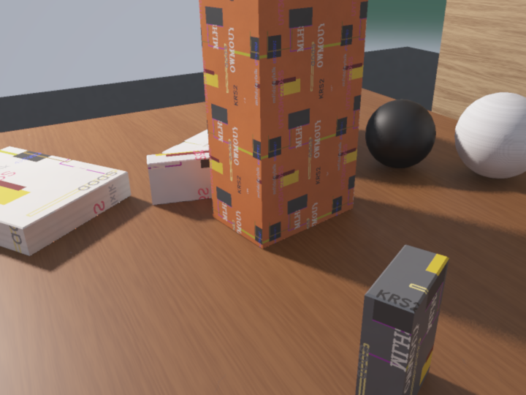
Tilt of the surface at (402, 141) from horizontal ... 83°
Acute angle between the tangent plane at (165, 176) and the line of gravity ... 0°
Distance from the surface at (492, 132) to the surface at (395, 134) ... 6.9 cm
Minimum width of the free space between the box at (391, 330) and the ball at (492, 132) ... 20.5 cm
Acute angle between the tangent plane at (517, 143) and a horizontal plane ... 78°
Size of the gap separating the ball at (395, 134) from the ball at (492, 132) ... 1.5 cm
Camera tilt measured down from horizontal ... 26°
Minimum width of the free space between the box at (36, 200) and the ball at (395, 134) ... 19.3 cm
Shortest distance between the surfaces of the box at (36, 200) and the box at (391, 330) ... 21.5 cm
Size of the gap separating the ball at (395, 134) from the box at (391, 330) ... 20.1 cm
